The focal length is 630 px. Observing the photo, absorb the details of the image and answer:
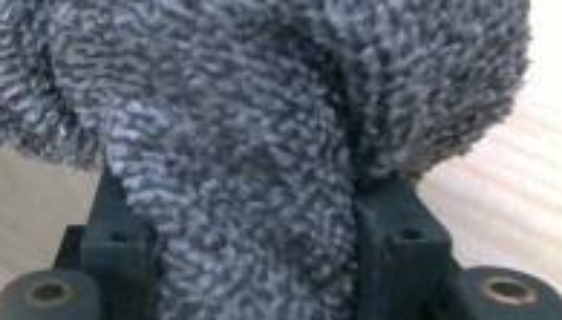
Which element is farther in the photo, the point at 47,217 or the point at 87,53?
the point at 47,217

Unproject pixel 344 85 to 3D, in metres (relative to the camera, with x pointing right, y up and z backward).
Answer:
(0.007, 0.009, -0.079)

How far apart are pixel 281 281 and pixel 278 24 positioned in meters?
0.03

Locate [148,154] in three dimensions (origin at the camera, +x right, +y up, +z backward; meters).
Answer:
(-0.017, 0.001, -0.077)

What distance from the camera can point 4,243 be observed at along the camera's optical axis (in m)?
0.14

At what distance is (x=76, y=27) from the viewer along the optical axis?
0.07 meters

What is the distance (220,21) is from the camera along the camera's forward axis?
72 millimetres

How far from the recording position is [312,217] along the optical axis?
8.0cm

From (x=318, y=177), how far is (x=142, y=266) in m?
0.02

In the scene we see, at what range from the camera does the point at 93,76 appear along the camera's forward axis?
0.252ft

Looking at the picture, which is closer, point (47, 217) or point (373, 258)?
point (373, 258)

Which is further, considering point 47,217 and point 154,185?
point 47,217

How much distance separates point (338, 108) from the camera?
8.0 centimetres

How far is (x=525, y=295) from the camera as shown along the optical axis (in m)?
0.07

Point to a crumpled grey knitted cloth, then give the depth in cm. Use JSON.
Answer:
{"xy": [180, 56], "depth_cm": 7.4}

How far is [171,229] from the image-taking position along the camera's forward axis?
0.07m

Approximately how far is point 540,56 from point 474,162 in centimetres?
4.0

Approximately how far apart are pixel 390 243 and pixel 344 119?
0.054 ft
